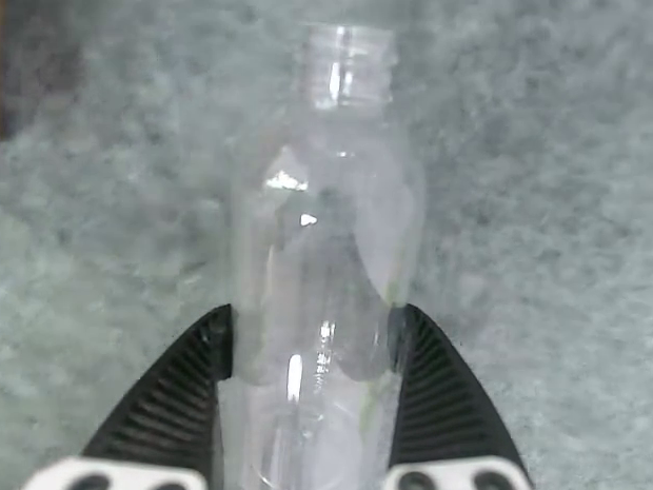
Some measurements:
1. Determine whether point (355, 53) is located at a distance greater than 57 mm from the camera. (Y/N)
Y
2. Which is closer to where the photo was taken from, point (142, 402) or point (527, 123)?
Point (142, 402), by the look of it.
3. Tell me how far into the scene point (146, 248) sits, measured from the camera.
140 mm or so.
